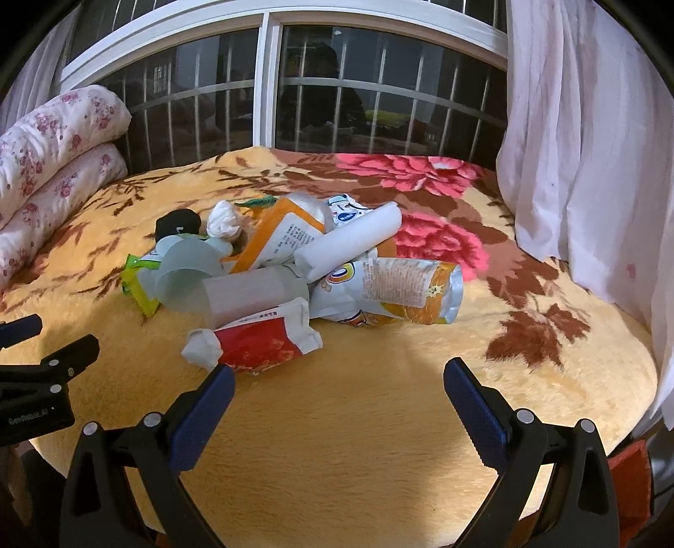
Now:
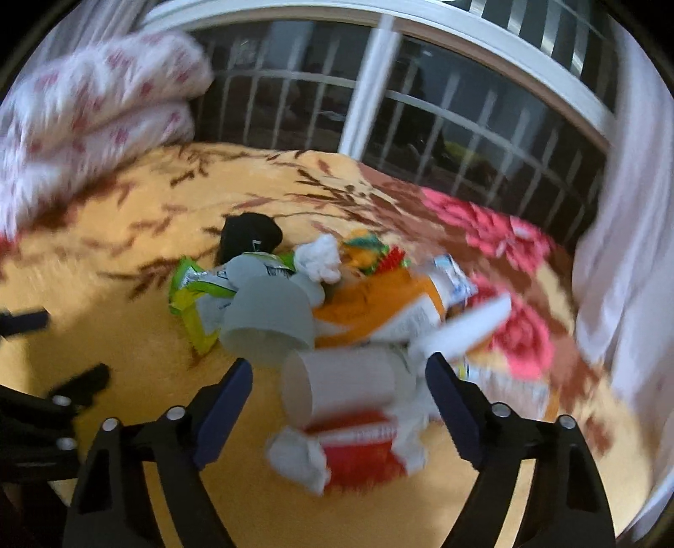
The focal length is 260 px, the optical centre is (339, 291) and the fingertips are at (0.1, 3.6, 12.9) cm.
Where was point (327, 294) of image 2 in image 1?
[236, 248]
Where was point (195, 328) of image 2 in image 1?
[142, 297]
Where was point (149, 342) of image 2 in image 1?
[113, 320]
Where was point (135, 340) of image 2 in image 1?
[102, 323]
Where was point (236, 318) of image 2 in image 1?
[161, 272]
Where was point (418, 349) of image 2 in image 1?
[299, 257]
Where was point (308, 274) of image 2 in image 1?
[213, 233]
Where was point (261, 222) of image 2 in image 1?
[183, 214]
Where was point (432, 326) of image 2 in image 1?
[312, 239]
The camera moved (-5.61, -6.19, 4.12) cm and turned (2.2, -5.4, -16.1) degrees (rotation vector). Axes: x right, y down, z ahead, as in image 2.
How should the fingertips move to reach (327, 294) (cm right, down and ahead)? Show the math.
Same point in image 1: (236, 248)
Lens distortion: too large to triangulate
Depth ≈ 21.5 cm
Right of the camera = (x - centre x) · depth / focal length = (327 - 339) · 21.5 / 260 = -1.0 cm
Down from the camera = (y - centre y) · depth / focal length = (294 - 291) · 21.5 / 260 = 0.2 cm
Offset = (right, down, depth) - fingertips = (-1.0, 0.2, 21.5) - (0.1, 3.6, 12.9) = (-1.1, -3.4, 8.6) cm
Between the fingers? no
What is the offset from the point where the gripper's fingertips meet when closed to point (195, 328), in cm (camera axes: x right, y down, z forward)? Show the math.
Same point in image 1: (142, 297)
Lens distortion: too large to triangulate
Depth ≈ 15.6 cm
Right of the camera ≈ -9.8 cm
Down from the camera ≈ 2.5 cm
Offset = (right, down, depth) - fingertips = (-9.8, 2.5, 15.6) - (0.1, 3.6, 12.9) = (-9.9, -1.1, 2.7) cm
Between the fingers? no
